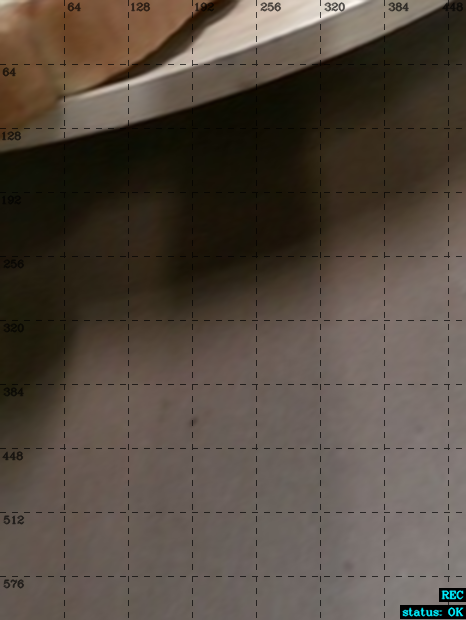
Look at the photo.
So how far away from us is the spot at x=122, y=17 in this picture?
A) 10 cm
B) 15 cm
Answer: B
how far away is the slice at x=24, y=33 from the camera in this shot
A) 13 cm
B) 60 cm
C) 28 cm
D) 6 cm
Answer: A
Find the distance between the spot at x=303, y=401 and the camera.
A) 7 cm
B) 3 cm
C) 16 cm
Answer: C
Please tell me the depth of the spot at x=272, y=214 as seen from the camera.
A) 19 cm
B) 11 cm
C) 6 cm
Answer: A
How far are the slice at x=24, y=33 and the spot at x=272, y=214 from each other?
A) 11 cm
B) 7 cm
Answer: B
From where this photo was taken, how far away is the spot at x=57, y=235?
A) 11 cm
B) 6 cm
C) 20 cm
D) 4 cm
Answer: C
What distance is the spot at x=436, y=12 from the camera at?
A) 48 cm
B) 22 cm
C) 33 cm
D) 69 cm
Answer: B
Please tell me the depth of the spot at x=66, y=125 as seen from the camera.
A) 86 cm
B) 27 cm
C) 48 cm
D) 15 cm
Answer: D
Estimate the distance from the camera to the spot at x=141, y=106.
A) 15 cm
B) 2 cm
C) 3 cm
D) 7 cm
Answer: A
